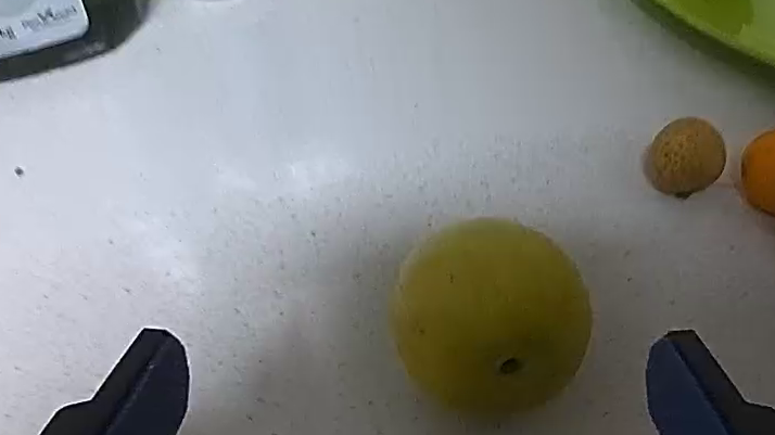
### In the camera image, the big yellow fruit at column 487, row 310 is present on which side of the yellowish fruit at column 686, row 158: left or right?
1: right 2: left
2

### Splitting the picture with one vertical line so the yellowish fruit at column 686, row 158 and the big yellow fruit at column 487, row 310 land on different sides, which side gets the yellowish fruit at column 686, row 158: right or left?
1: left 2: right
2

